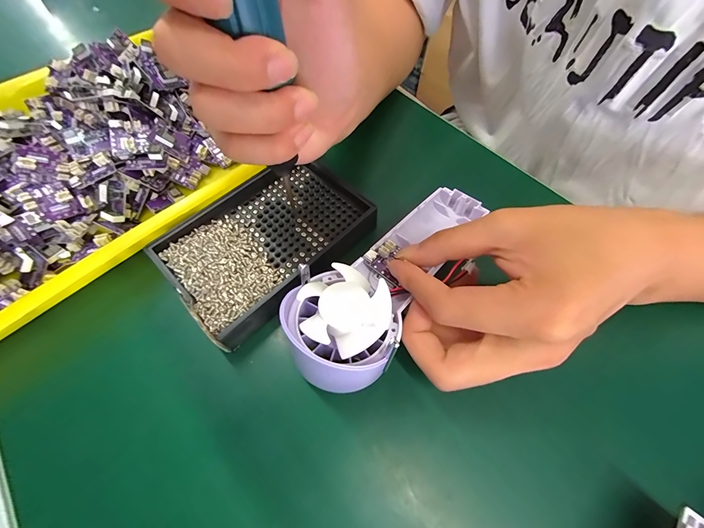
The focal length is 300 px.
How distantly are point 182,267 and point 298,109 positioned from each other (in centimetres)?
12.8

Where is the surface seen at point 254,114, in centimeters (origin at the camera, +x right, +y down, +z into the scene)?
(-4.3, -6.6, 13.2)

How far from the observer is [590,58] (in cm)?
19.2

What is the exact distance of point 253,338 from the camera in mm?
195

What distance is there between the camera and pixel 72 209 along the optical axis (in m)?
0.22

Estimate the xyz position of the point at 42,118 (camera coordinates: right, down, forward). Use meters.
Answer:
(-0.276, -0.130, 0.268)

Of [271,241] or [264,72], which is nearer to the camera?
[264,72]

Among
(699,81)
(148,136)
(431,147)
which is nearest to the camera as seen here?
(699,81)

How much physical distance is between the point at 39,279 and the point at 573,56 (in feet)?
1.27

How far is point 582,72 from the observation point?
200mm

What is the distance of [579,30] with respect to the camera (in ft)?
0.64

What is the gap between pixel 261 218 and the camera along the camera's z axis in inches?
8.85

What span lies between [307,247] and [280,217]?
0.04m

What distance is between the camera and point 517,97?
26.9 cm

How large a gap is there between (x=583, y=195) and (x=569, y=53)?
0.365ft

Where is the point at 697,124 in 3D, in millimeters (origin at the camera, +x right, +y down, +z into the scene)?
(215, -87, 187)

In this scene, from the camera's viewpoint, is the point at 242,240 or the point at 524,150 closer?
the point at 242,240

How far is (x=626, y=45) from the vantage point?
0.565 feet

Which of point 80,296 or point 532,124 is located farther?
point 532,124

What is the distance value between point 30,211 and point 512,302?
0.30 metres

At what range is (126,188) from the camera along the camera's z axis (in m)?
0.23

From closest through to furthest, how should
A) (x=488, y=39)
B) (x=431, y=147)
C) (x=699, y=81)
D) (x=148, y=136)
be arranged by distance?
(x=699, y=81) → (x=148, y=136) → (x=488, y=39) → (x=431, y=147)

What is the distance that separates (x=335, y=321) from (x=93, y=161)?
0.738 ft
